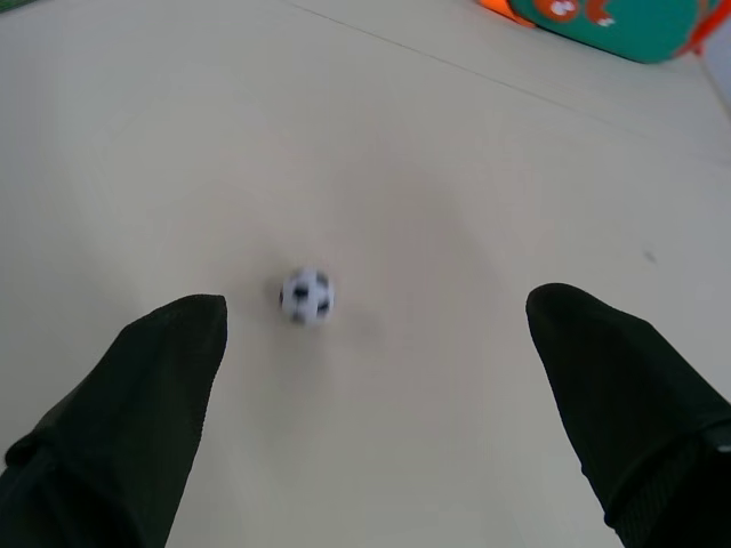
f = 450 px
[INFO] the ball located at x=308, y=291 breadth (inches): 1
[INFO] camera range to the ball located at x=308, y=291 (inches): 8
